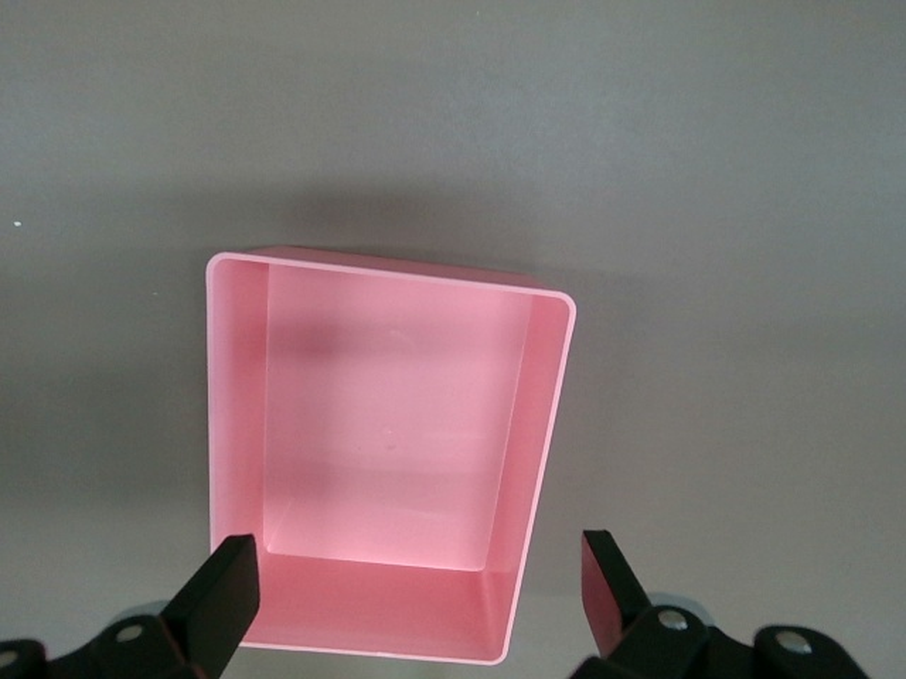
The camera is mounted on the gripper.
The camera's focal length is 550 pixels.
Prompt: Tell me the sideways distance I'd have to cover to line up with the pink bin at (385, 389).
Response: 48 mm left.

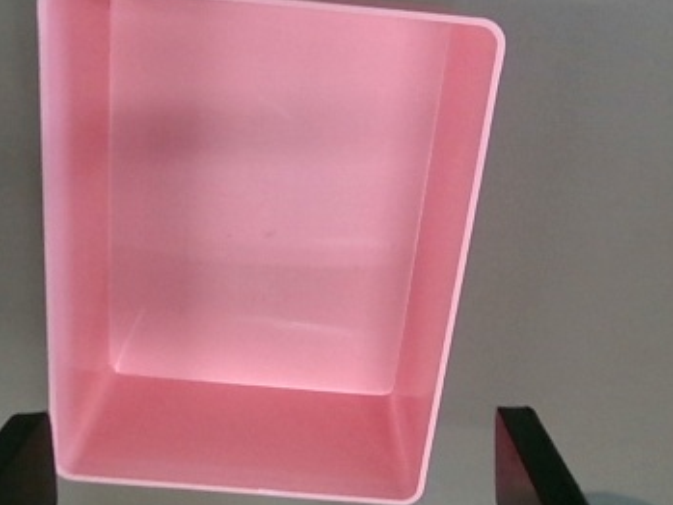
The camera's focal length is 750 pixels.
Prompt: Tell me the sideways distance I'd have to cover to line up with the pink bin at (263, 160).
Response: 28 mm left.

